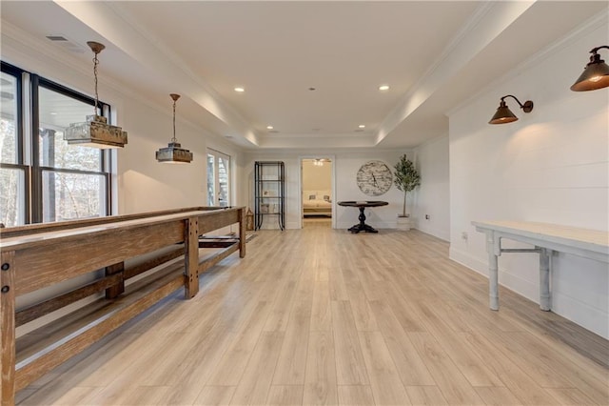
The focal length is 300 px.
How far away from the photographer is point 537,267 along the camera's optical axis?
8.87 ft

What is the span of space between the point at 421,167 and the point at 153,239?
680 centimetres

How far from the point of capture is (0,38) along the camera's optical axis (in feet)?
6.94

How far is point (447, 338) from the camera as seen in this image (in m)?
2.05

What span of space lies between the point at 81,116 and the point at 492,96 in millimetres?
4432

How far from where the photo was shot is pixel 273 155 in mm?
8492

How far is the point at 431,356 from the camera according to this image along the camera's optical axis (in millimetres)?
1830

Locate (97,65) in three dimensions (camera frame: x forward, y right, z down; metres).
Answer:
(2.74, -1.91, -1.27)

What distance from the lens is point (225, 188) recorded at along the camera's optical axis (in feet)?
23.7

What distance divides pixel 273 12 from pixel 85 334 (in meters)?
2.64

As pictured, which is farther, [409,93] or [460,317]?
[409,93]

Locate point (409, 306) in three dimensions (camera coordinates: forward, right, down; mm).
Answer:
(2633, 933, 916)

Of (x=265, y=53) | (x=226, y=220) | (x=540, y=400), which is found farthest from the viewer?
(x=226, y=220)

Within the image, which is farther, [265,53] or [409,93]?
[409,93]

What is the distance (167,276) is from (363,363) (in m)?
2.57

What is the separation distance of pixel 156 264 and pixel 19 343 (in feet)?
4.33

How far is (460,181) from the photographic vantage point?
163 inches

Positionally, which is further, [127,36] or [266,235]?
[266,235]

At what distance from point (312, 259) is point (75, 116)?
132 inches

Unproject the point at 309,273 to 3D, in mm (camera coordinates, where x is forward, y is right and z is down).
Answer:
(3777, 67, 890)

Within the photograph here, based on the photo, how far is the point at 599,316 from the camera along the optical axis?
2094 mm

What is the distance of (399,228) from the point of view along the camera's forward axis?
7793mm

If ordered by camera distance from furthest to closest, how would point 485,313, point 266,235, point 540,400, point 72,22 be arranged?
point 266,235, point 485,313, point 72,22, point 540,400
